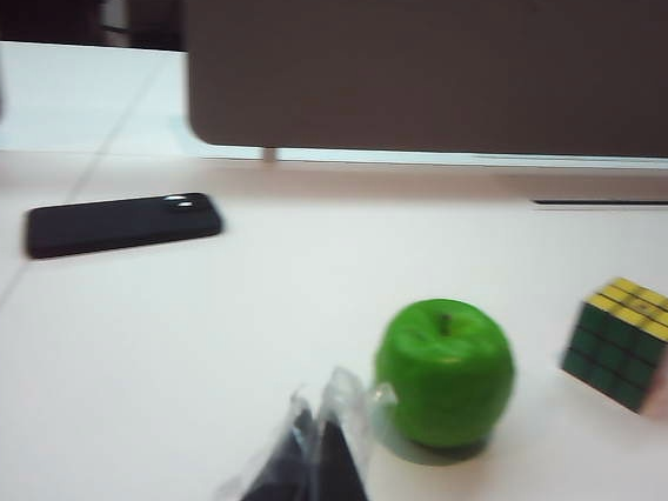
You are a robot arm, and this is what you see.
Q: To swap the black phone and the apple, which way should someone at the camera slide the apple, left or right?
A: left
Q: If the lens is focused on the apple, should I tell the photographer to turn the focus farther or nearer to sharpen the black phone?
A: farther
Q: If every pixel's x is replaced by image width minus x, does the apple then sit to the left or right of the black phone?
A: left
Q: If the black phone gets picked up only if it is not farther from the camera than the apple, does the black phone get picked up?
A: no
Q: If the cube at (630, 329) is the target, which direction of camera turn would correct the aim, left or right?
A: right
